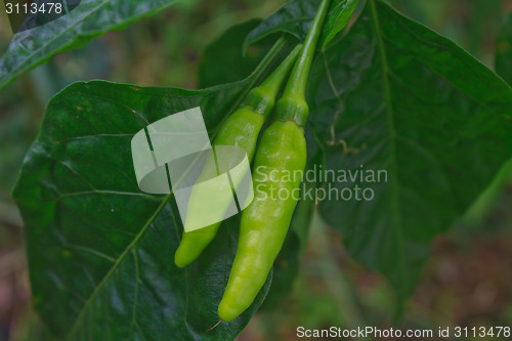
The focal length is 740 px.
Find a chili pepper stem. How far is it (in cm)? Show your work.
Pixel: (271, 85)
Opposite edges: (253, 109), (301, 44)
Size in the image = sqrt((301 - 253)^2 + (109 - 44)^2) = 81 px
Real size ≈ 2.0 cm
Depth = focal length * real size / size in the image = 740 * 2.0 / 81 = 18.3 cm
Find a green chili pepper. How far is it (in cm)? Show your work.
Pixel: (242, 138)
Opposite edges: (178, 265), (297, 46)
Size in the image = sqrt((297 - 178)^2 + (265 - 46)^2) = 249 px
Real size ≈ 6.1 cm
Depth = focal length * real size / size in the image = 740 * 6.1 / 249 = 18.1 cm
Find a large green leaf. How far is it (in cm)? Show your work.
Pixel: (118, 222)
Opposite edges: (91, 83), (142, 339)
Size in the image = sqrt((142 - 91)^2 + (339 - 83)^2) = 261 px
Real size ≈ 7.1 cm
Depth = focal length * real size / size in the image = 740 * 7.1 / 261 = 20.1 cm
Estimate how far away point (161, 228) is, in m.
0.20
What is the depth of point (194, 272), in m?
0.20
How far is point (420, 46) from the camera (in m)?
0.21
